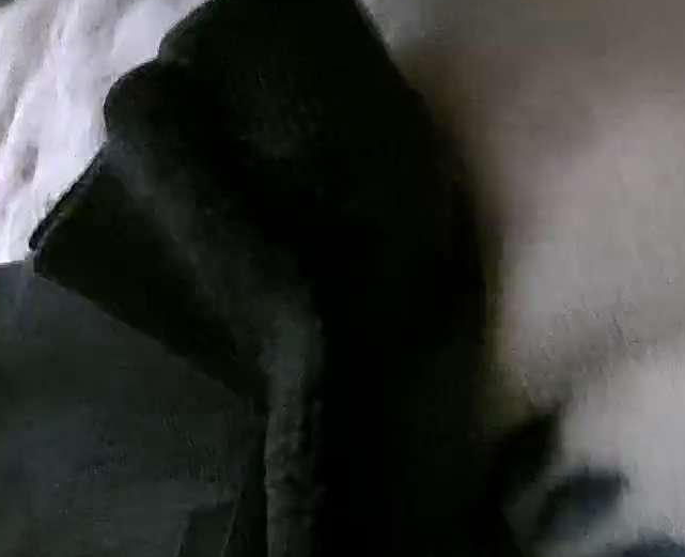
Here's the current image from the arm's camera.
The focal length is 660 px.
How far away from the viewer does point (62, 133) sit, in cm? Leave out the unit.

25.8

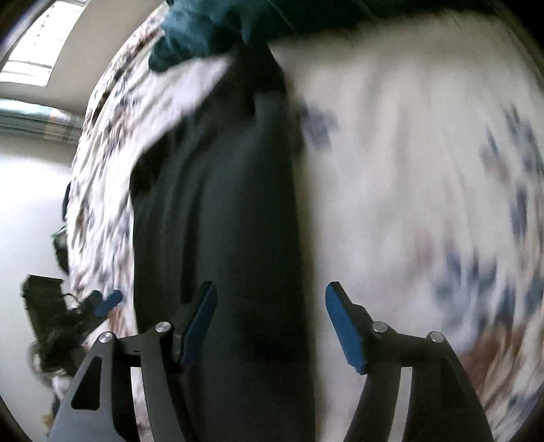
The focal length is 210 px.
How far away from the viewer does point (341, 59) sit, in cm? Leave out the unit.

17.1

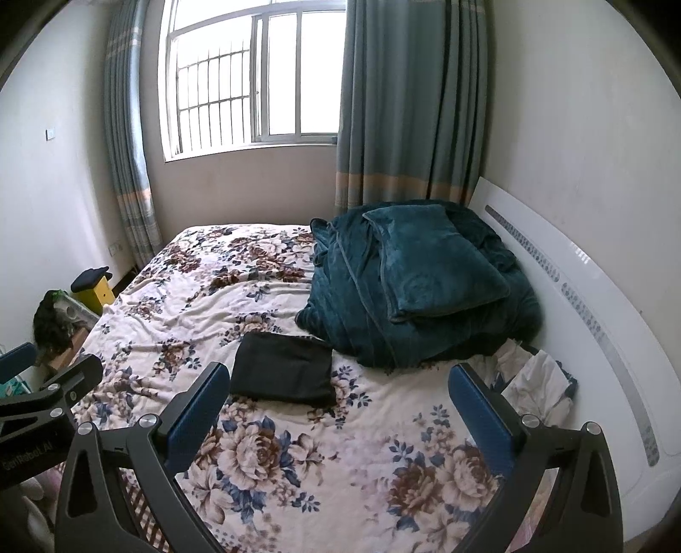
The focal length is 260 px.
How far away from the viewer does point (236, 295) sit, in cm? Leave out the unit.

104.9

